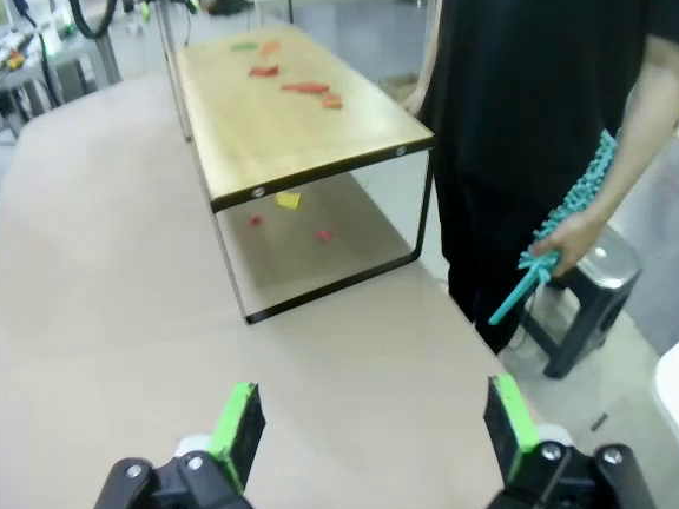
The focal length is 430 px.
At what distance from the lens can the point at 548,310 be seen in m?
1.263

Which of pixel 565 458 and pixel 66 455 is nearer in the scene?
pixel 565 458

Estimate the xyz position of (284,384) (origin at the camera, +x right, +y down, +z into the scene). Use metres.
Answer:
(-0.051, 0.121, 0.382)

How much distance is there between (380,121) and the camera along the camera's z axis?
38.5cm

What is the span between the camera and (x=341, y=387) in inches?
14.91

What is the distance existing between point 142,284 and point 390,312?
292 millimetres

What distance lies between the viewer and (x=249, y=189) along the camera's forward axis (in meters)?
0.322

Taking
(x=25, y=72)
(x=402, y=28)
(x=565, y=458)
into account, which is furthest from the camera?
(x=402, y=28)

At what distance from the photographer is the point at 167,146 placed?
67.1 centimetres

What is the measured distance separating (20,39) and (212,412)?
285.3 cm

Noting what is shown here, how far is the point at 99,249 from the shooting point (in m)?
0.512

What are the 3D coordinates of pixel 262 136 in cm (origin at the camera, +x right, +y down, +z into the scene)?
(-7.1, -10.8, 37.4)

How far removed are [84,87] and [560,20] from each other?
2.823 m

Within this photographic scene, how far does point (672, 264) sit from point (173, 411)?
6.962 ft

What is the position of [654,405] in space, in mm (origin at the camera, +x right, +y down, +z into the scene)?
(1122, 538, 1148)

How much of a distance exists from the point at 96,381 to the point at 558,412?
4.284ft

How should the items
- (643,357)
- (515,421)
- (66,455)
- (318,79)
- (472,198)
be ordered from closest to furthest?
1. (515,421)
2. (66,455)
3. (318,79)
4. (472,198)
5. (643,357)

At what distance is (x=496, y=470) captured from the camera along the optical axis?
315 mm

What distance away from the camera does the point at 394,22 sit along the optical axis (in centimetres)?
270.0

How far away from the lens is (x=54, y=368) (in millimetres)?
390

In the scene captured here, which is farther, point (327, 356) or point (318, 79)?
point (318, 79)

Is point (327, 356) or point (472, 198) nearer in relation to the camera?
point (327, 356)

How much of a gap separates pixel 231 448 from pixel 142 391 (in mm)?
327
